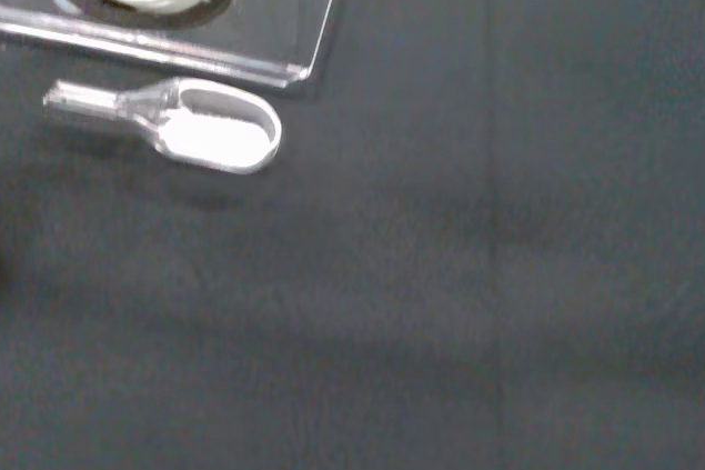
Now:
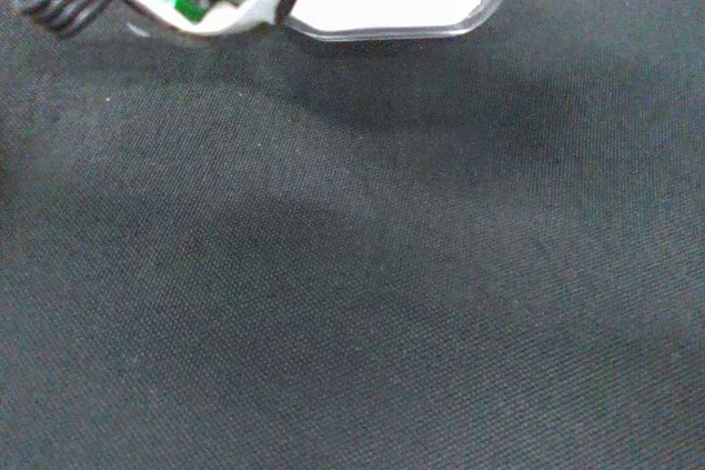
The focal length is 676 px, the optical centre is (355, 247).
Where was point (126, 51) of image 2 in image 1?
[60, 195]
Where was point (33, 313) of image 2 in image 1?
[27, 344]
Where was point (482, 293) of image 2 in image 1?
[246, 322]
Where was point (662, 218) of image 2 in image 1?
[338, 278]
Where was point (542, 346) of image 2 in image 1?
[271, 345]
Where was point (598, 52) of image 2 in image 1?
[322, 185]
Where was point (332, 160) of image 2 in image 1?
[175, 255]
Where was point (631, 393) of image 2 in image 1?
[308, 364]
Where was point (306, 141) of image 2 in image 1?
[162, 245]
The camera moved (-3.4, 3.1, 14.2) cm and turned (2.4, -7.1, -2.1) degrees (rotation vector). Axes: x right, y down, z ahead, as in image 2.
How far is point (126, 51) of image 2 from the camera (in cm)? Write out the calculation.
Same point in image 1: (60, 195)
Lens distortion: small
Corrected for the turn = (60, 195) rotated by (-2.4, 7.1, 2.1) degrees = (157, 216)
Disparity in y = 216 - 51 = 165 px
Pixels from centre = 216 - 247 = -31 px
Depth = (focal length × move down - pixels from centre × move ahead) / disparity = (676 × 3.1 - (-31) × 14.2) / 165 = (2095.6 - (-440.2)) / 165 = 2535.8 / 165 = 15.4 cm
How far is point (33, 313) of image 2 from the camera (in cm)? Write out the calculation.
Same point in image 1: (27, 344)
Lens distortion: small
Corrected for the turn = (27, 344) rotated by (-2.4, 7.1, 2.1) degrees = (120, 357)
Disparity in x = 120 - 33 = 87 px
Pixels from centre = 120 - 355 = -235 px
Depth = (focal length × move right - pixels from centre × move ahead) / disparity = (676 × (-3.4) - (-235) × 14.2) / 87 = (-2298.4 - (-3337)) / 87 = 1038.6 / 87 = 11.9 cm
